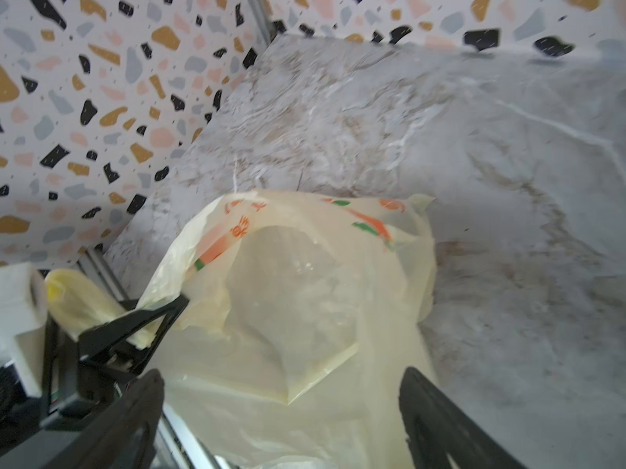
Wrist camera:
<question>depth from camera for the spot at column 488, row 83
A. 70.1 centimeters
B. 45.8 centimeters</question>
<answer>B</answer>
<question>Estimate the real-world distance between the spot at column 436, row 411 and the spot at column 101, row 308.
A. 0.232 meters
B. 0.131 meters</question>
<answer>A</answer>
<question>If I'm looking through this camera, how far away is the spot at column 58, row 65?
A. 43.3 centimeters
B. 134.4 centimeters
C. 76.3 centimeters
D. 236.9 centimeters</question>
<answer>A</answer>
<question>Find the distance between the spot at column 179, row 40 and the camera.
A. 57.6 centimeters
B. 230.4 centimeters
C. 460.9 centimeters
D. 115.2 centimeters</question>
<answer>A</answer>
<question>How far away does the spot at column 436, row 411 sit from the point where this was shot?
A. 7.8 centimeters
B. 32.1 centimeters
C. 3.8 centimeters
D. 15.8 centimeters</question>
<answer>A</answer>
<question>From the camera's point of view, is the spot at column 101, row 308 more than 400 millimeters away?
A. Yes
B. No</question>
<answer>B</answer>
